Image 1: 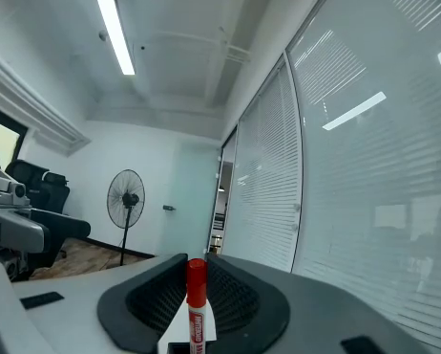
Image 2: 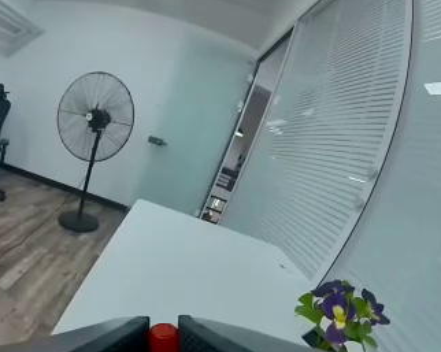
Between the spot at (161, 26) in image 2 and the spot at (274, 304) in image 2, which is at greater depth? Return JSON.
{"result": "spot at (161, 26) in image 2"}

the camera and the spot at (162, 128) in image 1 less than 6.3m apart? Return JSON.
{"result": true}

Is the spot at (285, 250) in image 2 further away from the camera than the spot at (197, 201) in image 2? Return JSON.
{"result": false}

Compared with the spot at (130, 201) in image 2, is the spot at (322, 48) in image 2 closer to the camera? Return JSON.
{"result": true}

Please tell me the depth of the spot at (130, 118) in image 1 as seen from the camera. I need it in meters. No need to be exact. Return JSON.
{"result_m": 2.5}

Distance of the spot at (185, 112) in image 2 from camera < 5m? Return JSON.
{"result": true}

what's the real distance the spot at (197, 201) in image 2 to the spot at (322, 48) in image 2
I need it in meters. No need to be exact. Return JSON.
{"result_m": 2.0}

